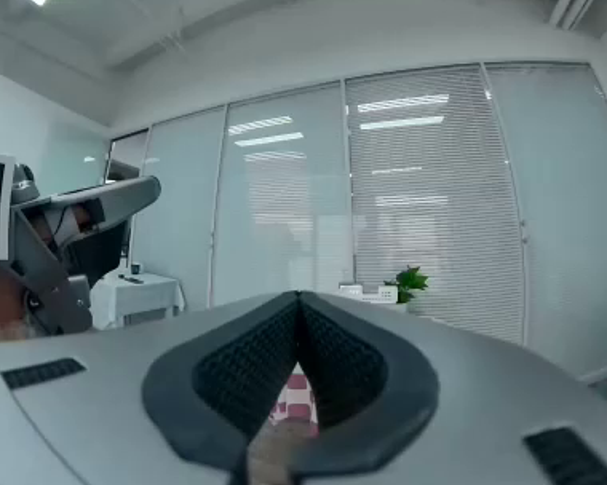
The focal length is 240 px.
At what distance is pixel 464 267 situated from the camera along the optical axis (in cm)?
136.0

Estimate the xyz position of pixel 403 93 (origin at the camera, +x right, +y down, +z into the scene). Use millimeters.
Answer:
(749, -1061, 1458)

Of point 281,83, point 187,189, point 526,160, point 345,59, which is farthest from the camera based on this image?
point 187,189

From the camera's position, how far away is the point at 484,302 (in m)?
1.317

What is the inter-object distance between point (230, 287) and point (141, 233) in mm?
1212

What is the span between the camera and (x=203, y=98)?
2.046 m

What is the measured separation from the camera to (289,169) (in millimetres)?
1733

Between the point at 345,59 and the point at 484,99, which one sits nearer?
the point at 484,99

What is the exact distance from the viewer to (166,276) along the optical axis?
2.090m

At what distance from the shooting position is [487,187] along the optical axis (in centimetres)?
130.0

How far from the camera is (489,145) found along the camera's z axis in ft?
4.198

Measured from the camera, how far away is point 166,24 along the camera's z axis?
1.755m

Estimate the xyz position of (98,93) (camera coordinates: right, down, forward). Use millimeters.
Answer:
(-3051, -1962, 2420)

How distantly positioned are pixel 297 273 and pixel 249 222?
532 millimetres

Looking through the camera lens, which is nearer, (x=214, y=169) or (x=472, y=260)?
(x=472, y=260)

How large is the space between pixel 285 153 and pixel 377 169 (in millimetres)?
712

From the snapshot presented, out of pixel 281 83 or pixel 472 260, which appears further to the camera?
pixel 281 83

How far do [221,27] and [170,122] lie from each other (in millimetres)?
1322

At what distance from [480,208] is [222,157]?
199.8cm

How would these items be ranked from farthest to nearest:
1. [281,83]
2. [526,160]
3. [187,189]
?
[187,189] → [281,83] → [526,160]

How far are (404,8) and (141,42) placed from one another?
9.914 feet

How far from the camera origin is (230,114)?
1930 mm

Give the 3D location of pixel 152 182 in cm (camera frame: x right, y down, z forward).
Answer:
(-14.2, -5.0, 20.0)
